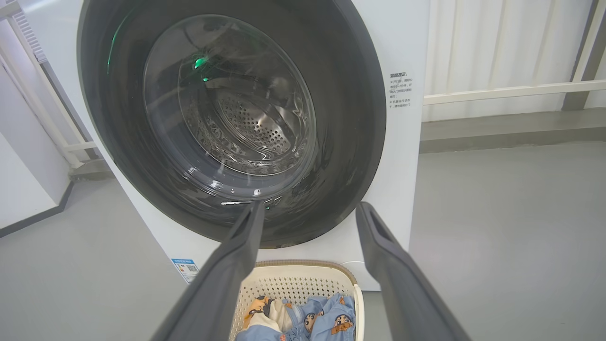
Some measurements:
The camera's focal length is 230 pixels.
Question: Depth of pixel column 554, row 150 from the viewer in millimeters?
Answer: approximately 974 mm

Question: Depth to the basket at pixel column 303, row 279, please. Answer in millimeters.
Answer: approximately 545 mm

Question: quick q: pixel column 554, row 204 farther from cam than pixel column 215, row 49? (yes/no)
Answer: yes

Question: Pixel column 310, row 295 to the basket at pixel column 303, row 279, how far in millimeters?
Answer: approximately 51 mm

Question: Calculate the distance from pixel column 139, row 244 to pixel column 493, row 137. Answer in millimeters.
Answer: approximately 1603 mm

Question: Estimate the distance between the camera and pixel column 293, row 303. Answer in millimeters.
Answer: approximately 584 mm

